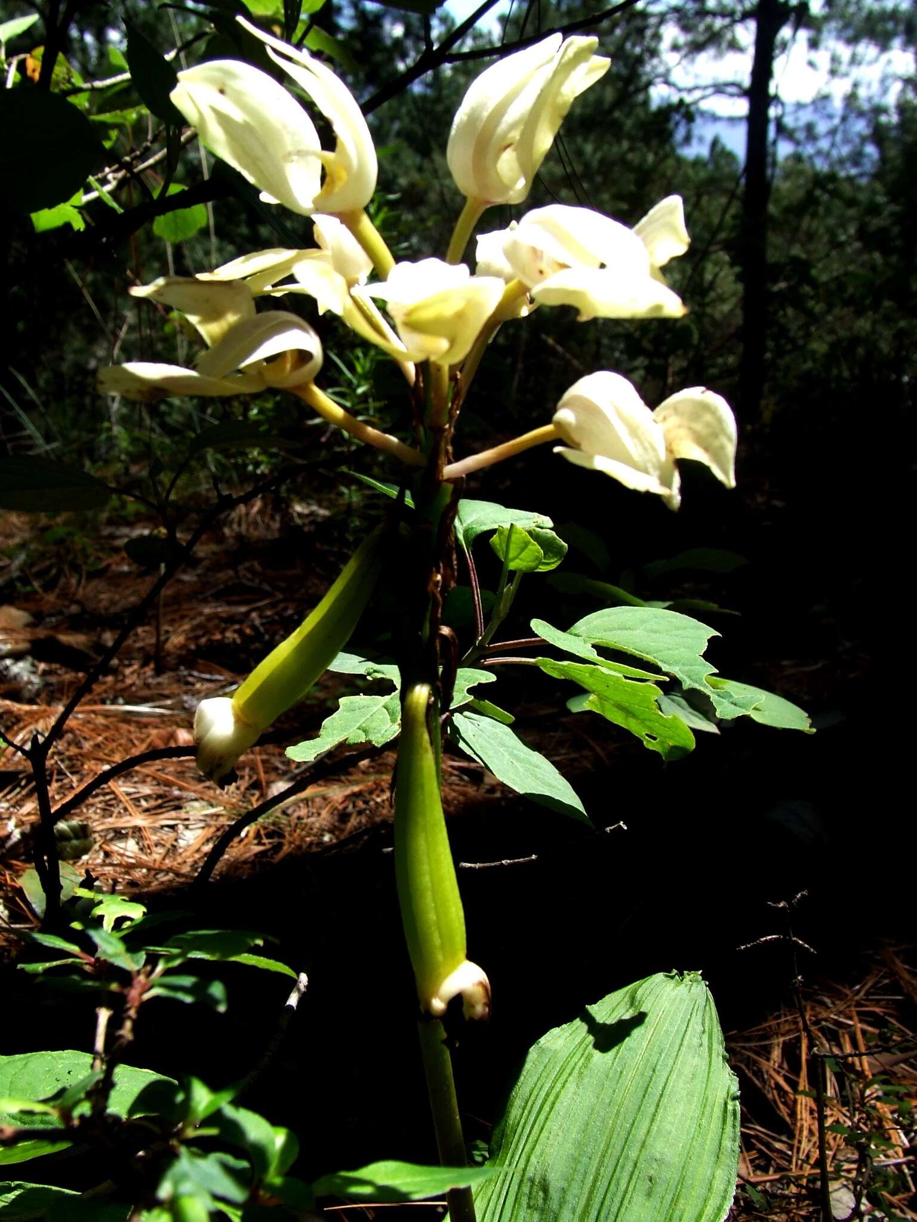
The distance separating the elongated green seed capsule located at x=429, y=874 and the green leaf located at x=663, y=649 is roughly 6 cm.
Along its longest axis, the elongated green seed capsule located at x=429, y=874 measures 5 cm.
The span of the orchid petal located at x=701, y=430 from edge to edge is 1 cm.
